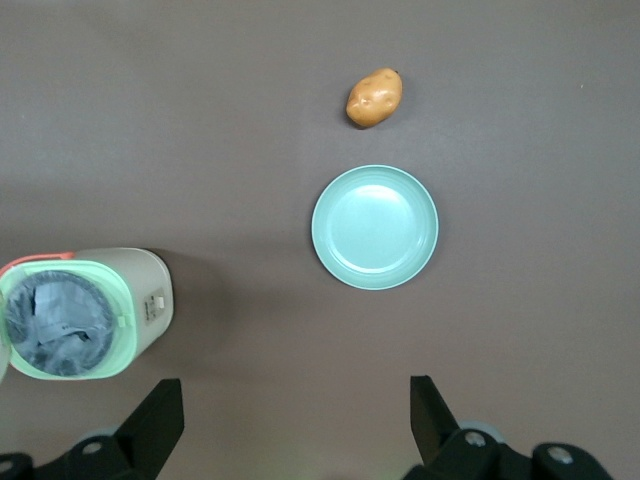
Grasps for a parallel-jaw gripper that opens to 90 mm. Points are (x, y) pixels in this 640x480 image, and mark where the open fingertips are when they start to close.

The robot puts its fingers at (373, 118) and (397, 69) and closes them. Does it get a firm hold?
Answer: No

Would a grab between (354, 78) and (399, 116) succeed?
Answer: Yes

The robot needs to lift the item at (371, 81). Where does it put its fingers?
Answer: [[360, 75], [387, 125]]

